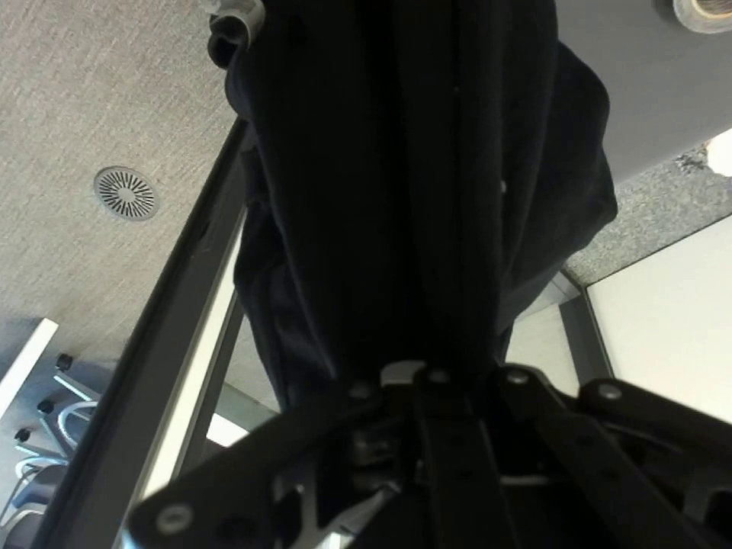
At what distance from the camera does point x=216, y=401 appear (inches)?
~23.6 in

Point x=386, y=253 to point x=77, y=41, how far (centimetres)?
~173.2 cm

